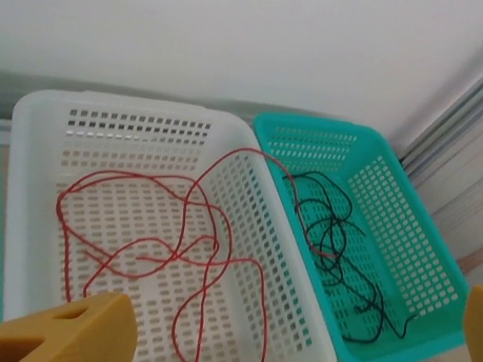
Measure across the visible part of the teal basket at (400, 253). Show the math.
Actual size ~ 35.8 cm
Edge pixels: (329, 120), (417, 361)
Apparent size = sqrt((417 - 329)**2 + (361 - 120)**2) = 257 px
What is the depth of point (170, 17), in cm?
51.5
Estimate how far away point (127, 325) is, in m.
0.092
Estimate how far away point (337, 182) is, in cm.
72.8
